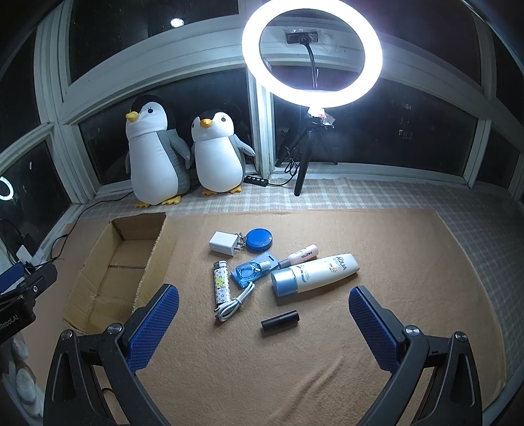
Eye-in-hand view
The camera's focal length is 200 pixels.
Determine the physical width of the white charger located at x=224, y=243. Use cm. Round it. Number only.
=> 4
From end to end, how long is the white charger located at x=224, y=243? Use cm. Round it. Number only.
=> 7
how far is it the white charger located at x=224, y=243 to the white bottle located at x=313, y=274
Use cm. Round it. Number only.
=> 16
